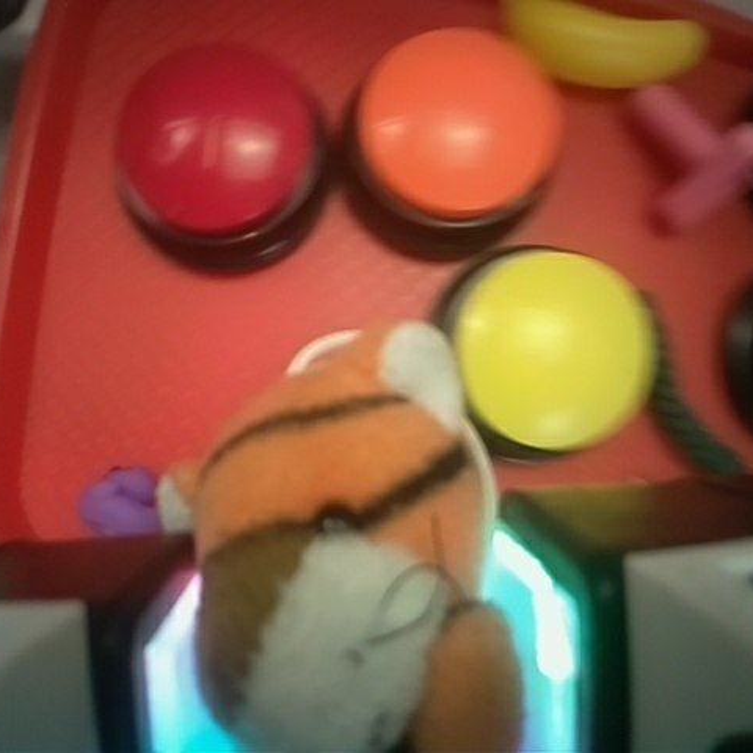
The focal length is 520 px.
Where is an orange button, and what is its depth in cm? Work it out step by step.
Location: (460, 116)
Opposite edges: (387, 54), (526, 193)
Span in the image = sqrt((526 - 387)**2 + (193 - 54)**2) = 197 px
Actual span ~ 6.9 cm
Distance from the camera = focal length * actual span / span in the image = 520 * 6.9 / 197 = 18.2 cm
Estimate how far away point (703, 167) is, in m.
0.188
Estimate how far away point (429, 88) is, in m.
0.175
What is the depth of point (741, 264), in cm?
21.9
